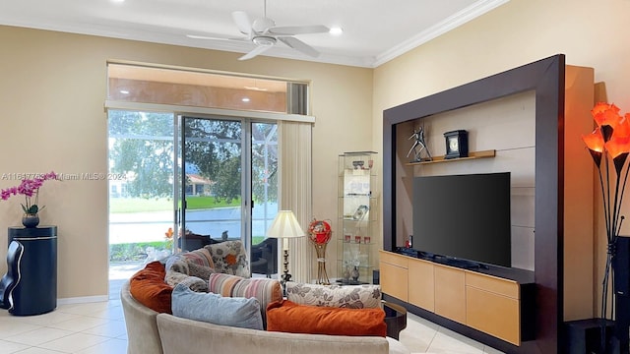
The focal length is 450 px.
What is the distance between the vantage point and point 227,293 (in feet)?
8.11

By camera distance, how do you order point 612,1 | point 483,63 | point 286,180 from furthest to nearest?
point 286,180 > point 483,63 > point 612,1

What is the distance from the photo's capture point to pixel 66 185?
527 centimetres

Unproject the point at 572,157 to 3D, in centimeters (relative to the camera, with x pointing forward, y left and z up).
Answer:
(342, -196, 15)

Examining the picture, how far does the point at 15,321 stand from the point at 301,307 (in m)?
3.95

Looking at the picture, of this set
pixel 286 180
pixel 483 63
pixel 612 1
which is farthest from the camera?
pixel 286 180

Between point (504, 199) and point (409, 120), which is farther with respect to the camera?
point (409, 120)

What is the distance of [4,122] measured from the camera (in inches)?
199

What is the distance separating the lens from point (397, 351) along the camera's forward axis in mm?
2281

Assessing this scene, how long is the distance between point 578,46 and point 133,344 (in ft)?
12.7

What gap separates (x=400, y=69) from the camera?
241 inches

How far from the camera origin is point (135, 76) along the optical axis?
5.65 m

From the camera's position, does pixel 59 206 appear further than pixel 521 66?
Yes

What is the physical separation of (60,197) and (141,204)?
1909 mm

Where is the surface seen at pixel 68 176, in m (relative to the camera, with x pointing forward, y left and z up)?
(5.29, 2.90, 0.01)

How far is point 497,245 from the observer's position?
3971 mm

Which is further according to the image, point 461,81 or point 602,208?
point 461,81

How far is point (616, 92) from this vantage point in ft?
10.9

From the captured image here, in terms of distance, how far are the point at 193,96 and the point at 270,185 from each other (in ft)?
5.16

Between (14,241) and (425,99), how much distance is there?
15.2ft

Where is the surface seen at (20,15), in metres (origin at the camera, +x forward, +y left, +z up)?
(4.94, 3.24, 1.78)

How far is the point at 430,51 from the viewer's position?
549cm

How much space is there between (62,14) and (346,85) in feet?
12.2
